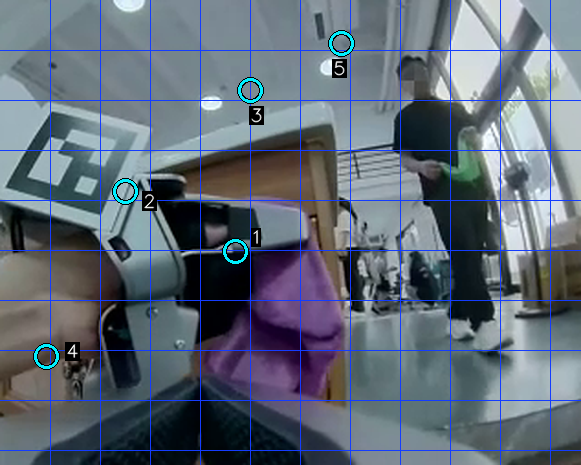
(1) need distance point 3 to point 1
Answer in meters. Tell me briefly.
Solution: Best guess: 7.40 m.
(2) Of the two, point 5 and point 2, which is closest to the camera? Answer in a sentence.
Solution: It looks like point 2 is nearer.
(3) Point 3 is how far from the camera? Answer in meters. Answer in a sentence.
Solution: It's 6.57 m away.
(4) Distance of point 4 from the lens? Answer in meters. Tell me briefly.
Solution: Close to 0.10 m.
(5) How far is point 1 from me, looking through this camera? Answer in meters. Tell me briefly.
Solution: Depth: 0.16 m.
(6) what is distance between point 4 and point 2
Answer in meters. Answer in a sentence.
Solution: That's roughly 0.10 m.
